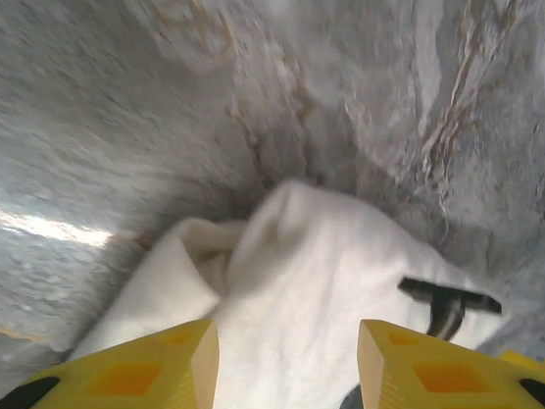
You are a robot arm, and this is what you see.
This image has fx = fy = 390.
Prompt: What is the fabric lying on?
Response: A grey marbled surface.

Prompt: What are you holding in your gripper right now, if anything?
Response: Nothing; the jaws are open.

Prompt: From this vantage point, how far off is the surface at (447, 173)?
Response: 189 mm.

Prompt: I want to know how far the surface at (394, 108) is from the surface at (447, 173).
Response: 63 mm.

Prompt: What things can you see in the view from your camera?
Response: I can see a crumpled white cloth with a black mark on it, a grey marbled surface, and yellow gripper fingers with orange patches.

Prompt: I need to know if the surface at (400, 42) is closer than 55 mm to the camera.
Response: No.

